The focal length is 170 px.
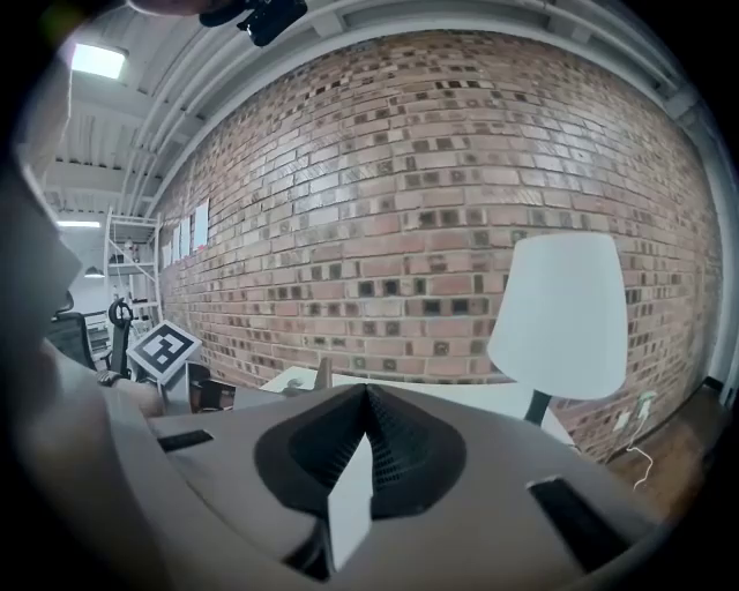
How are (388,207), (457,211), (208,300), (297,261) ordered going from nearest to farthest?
(457,211), (388,207), (297,261), (208,300)

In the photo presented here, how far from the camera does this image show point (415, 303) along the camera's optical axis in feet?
1.532

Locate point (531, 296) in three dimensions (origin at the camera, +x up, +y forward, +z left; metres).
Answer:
(-0.003, 0.157, -0.187)

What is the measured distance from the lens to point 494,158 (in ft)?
1.161

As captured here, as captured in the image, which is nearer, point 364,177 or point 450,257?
point 450,257

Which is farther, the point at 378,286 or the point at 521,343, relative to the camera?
the point at 378,286

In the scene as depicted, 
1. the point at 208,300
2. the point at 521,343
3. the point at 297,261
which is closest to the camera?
the point at 521,343

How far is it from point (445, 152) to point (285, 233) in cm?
57.3

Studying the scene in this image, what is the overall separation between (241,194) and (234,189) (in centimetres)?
8.2

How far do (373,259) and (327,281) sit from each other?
0.164m

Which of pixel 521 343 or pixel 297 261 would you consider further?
pixel 297 261

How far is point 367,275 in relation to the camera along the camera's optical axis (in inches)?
19.62

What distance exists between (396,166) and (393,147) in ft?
0.246

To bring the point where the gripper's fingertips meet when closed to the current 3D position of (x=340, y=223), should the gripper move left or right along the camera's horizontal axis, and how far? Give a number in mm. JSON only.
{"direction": "left", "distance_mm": 81}

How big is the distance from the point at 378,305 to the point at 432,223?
27.2 centimetres

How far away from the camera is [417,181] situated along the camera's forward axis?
0.429m

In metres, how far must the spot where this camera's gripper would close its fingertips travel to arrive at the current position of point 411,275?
0.392

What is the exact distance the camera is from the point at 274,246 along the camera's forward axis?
23.16 inches

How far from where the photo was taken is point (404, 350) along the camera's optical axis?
48.7 cm

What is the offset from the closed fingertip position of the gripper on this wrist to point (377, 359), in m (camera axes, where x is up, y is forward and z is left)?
(-0.151, 0.409, -0.032)

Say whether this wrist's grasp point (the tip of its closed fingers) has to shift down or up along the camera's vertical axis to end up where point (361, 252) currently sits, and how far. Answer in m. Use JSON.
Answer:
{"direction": "up", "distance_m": 0.172}

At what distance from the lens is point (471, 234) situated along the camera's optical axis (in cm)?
40.5

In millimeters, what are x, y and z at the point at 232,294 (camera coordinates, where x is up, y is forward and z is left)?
(-8, 691, 633)

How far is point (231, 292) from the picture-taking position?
692 millimetres

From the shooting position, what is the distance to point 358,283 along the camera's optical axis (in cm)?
50.9

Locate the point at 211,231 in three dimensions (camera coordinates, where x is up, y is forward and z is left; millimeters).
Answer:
(333, 721, 844)

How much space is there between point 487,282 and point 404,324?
253mm
